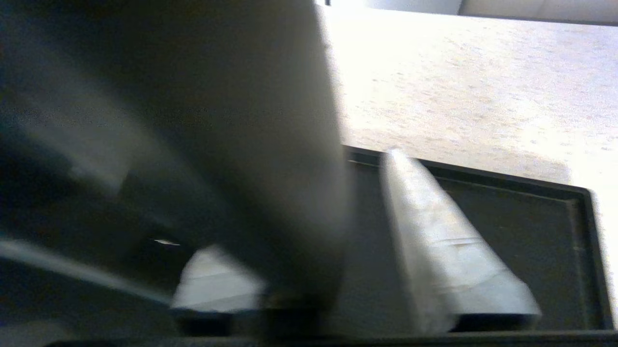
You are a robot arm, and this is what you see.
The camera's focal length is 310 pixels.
Query: Is point (590, 26) less than 10 centimeters out from the lens?
1) No
2) Yes
Result: 1
Query: How far is point (386, 68) from me, looking through this camera?
1) 16.0 centimeters
2) 10.2 centimeters
3) 25.1 centimeters
Result: 3
Query: Is it point (554, 220) or point (575, 21) that's closer to the camera?
1) point (575, 21)
2) point (554, 220)
Result: 2
Query: What's the difference between how far point (541, 40) is and how far point (387, 285) is from the camera?
1) 5.9 centimeters
2) 24.3 centimeters
3) 12.0 centimeters
4) 2.9 centimeters
Result: 1
